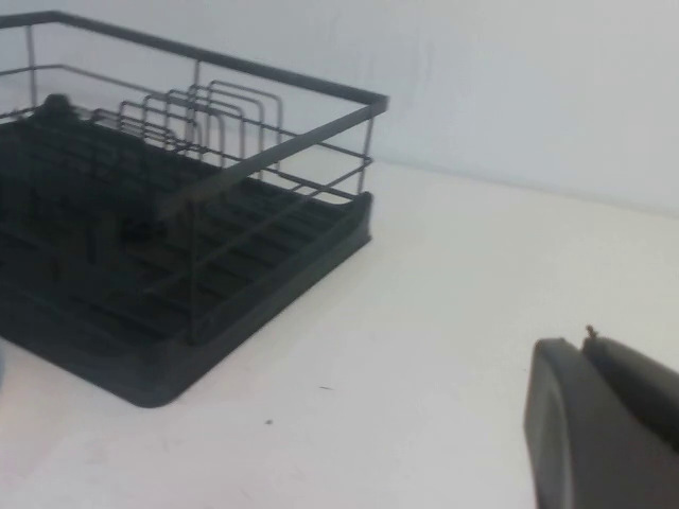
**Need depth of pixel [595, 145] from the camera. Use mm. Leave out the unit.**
686

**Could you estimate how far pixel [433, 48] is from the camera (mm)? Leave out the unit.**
688

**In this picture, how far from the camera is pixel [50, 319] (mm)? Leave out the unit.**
396

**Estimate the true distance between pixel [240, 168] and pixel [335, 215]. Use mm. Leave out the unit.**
191

